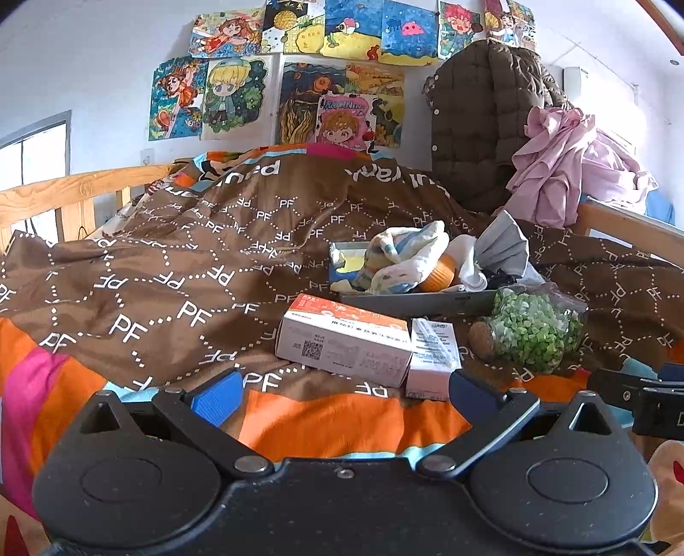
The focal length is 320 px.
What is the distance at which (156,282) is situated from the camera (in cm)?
32.5

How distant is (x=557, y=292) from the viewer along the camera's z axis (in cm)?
38.7

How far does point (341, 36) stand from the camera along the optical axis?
1029 millimetres

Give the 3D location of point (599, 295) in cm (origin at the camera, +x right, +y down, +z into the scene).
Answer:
(43.4, 0.1, 42.4)

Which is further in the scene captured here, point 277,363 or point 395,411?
point 277,363

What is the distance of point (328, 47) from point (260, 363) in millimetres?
1337

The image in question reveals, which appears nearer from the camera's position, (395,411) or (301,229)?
(395,411)

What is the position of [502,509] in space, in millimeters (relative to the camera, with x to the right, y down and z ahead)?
(28, 39, 43)

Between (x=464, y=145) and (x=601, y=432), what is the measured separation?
3.544ft

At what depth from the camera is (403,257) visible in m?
0.428

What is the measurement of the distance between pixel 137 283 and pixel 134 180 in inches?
23.89

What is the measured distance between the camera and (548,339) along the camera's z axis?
326mm

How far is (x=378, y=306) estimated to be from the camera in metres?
0.417

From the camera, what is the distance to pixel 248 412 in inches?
8.36

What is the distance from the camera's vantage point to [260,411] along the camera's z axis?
8.62 inches

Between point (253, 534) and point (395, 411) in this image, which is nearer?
point (253, 534)

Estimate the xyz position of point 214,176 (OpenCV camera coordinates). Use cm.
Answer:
(-44.6, -40.2, 96.8)

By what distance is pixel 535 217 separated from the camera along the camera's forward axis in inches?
26.01

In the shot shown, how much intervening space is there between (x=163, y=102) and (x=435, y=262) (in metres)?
1.332

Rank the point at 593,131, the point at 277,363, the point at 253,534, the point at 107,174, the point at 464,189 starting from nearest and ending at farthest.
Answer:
the point at 253,534
the point at 277,363
the point at 107,174
the point at 593,131
the point at 464,189

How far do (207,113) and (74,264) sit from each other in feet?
3.642

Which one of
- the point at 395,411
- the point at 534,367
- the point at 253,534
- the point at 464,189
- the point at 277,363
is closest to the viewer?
the point at 253,534

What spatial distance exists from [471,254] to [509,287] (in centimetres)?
7.5
